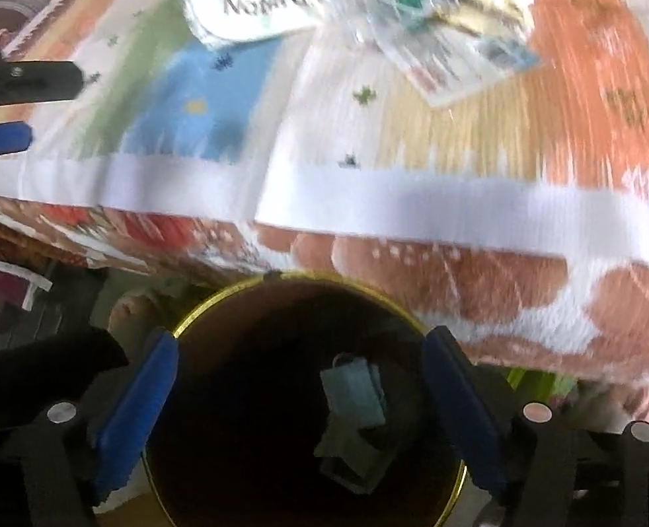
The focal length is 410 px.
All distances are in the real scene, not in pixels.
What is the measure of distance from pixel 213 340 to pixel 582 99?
343 millimetres

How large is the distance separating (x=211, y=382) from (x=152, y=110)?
0.255 meters

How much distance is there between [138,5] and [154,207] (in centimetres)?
34.0

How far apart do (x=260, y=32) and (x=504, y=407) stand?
1.072 feet

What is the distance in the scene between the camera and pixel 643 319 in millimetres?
195

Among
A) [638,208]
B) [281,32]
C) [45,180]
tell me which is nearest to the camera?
[638,208]

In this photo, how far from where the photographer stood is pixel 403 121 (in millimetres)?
244

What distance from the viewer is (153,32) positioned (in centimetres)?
37.4

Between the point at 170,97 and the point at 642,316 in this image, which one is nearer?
the point at 642,316

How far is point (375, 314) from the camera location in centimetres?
29.4

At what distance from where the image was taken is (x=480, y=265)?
0.729 ft

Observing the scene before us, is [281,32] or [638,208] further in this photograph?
[281,32]

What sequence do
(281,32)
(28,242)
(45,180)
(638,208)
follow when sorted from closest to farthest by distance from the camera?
(638,208), (281,32), (45,180), (28,242)

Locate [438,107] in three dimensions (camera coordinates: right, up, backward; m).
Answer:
(0.075, 0.099, -0.241)

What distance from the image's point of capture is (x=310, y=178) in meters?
0.252

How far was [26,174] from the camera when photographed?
371 mm

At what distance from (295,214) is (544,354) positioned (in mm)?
207

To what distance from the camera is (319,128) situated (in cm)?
26.0

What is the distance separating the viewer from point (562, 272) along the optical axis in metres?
0.206

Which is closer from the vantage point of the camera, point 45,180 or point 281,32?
point 281,32

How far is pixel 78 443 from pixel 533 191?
23.4cm

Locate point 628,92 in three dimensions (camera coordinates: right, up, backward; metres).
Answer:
(0.221, 0.115, -0.211)

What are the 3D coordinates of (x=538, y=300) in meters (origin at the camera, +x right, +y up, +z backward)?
(0.130, -0.025, -0.221)
